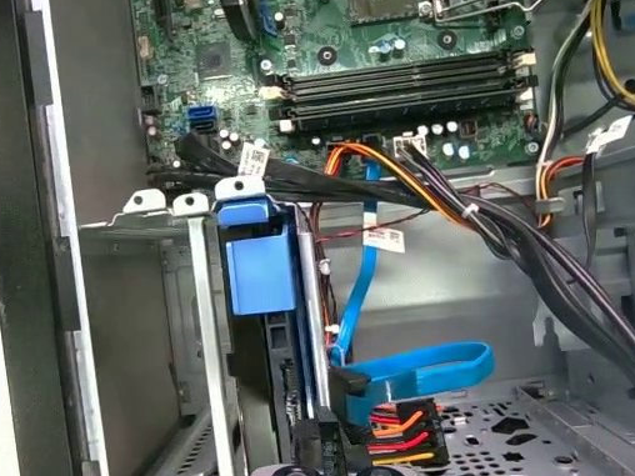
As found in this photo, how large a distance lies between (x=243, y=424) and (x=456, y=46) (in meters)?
0.257

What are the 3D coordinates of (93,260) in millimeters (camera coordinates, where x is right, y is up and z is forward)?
(-101, -10, 219)

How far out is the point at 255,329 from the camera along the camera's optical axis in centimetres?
17.7

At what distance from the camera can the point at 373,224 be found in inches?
10.55

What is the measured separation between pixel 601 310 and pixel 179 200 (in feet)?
0.597

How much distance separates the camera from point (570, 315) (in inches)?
8.14

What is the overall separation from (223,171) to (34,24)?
0.356 ft

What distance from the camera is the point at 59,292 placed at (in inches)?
6.33

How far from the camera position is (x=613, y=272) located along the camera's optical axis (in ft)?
0.889

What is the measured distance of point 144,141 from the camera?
306 mm

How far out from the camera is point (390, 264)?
330 mm

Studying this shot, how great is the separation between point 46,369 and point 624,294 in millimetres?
281

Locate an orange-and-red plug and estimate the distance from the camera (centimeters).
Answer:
[401,427], 18.0 centimeters

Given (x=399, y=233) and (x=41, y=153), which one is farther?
(x=399, y=233)

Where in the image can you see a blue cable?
[428,366]

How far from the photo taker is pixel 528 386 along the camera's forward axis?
12.73 inches

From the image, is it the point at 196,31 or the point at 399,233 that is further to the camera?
the point at 196,31

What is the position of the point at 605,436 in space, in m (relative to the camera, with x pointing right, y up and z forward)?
(0.146, -0.101, 0.251)

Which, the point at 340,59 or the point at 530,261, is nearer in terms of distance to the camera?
the point at 530,261
